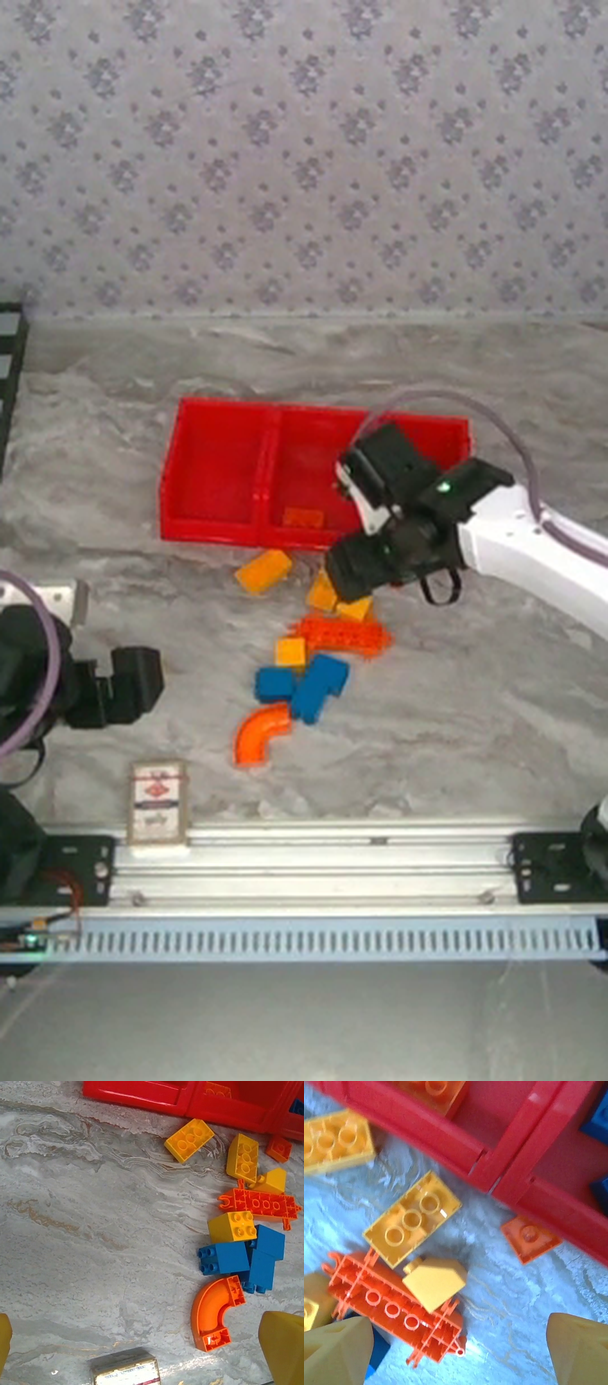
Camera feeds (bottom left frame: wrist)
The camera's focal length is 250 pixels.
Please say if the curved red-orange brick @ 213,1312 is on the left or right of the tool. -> right
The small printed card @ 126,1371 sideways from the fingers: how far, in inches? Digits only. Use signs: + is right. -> -0.2
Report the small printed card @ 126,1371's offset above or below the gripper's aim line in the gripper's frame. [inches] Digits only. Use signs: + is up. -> -5.2
